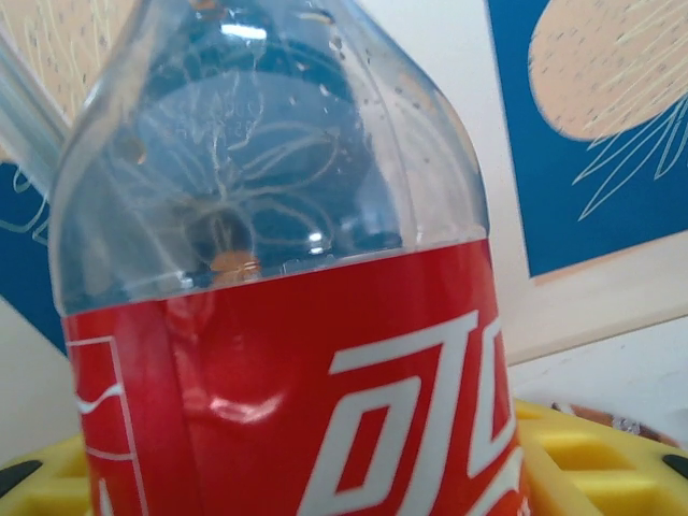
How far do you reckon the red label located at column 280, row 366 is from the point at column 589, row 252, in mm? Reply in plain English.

The distance is about 510 mm.

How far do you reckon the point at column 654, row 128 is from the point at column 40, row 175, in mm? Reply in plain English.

The distance is about 564 mm.

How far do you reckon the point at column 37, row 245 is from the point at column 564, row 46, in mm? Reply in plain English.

The distance is about 477 mm.

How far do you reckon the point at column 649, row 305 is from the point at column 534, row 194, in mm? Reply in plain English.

The distance is about 241 mm.

